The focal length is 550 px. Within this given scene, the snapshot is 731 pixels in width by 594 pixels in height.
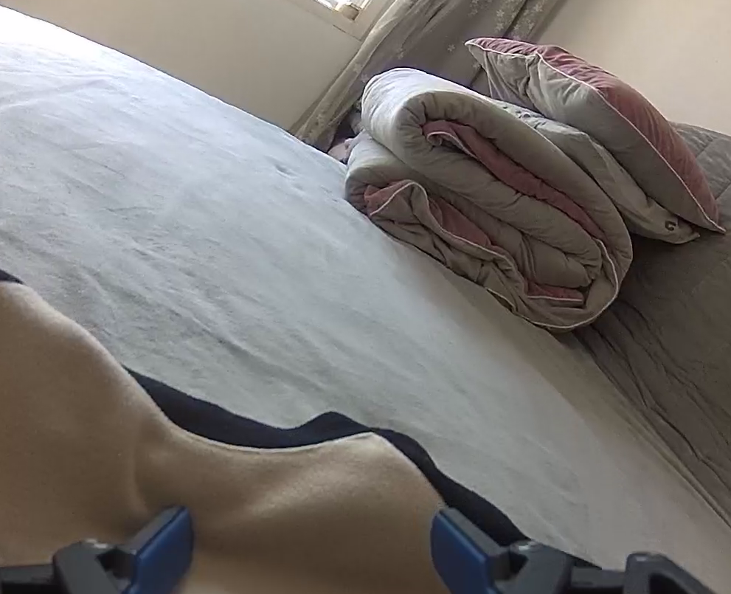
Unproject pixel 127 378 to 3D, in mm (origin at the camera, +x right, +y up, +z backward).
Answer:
(-65, -21, -140)

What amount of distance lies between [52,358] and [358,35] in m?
2.28

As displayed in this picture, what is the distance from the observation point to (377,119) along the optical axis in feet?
3.09

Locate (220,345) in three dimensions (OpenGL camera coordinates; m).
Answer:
(-0.067, -0.022, -0.252)

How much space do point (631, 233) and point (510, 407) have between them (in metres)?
0.79

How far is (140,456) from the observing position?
0.13 metres

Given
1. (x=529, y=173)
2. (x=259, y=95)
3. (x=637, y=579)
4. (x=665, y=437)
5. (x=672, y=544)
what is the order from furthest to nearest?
(x=259, y=95), (x=529, y=173), (x=665, y=437), (x=672, y=544), (x=637, y=579)

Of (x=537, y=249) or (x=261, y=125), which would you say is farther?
(x=261, y=125)

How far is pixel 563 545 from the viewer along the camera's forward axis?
0.28 meters

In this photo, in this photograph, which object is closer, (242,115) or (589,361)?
(589,361)

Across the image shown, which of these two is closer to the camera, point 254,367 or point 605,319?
point 254,367

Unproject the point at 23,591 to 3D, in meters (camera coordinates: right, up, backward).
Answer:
(-0.060, -0.050, -0.073)

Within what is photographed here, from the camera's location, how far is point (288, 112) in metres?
2.18

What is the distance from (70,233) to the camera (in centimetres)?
25.6

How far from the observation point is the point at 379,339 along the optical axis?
0.39 meters

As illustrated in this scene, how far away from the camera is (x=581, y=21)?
195.0 centimetres

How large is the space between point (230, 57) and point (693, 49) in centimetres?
167.7

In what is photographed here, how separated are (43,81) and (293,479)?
571mm

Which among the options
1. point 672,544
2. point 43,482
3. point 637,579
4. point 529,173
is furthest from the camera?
point 529,173

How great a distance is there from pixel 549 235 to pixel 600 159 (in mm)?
161

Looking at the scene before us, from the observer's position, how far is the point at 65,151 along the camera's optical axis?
0.36m

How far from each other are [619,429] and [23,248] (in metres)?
0.64

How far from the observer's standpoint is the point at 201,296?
28.5 cm
